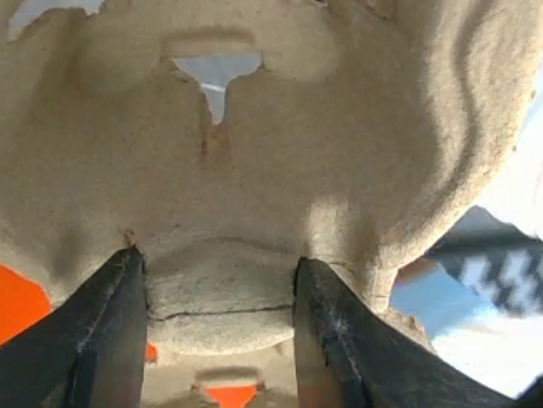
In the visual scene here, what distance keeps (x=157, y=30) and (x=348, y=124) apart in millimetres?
43

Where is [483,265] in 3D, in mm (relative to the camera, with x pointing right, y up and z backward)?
(222, -64, -777)

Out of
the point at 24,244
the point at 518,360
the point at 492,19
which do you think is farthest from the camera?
the point at 518,360

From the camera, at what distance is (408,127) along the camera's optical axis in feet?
0.419

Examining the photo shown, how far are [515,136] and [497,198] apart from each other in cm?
24.9

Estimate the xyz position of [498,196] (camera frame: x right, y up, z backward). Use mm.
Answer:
(111, 4, -362)

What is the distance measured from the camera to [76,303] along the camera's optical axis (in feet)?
0.356

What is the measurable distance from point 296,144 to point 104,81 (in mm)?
42

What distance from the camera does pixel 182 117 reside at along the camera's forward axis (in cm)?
14.8

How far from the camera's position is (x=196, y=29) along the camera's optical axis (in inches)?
5.70

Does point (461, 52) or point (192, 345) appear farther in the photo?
point (192, 345)

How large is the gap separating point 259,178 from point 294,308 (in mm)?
26

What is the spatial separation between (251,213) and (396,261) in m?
0.029

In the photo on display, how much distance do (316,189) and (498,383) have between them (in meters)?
0.454

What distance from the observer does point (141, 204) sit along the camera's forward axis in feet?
0.462

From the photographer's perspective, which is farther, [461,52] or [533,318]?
[533,318]

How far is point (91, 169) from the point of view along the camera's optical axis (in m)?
0.141

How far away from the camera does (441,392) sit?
7.8 cm

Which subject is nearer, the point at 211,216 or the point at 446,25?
the point at 446,25

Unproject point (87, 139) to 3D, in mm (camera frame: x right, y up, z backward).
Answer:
(-37, 13, -143)

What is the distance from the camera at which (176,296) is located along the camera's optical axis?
0.465 ft

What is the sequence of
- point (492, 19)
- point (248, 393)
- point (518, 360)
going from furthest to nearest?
point (518, 360) → point (248, 393) → point (492, 19)

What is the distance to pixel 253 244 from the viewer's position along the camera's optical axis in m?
0.140
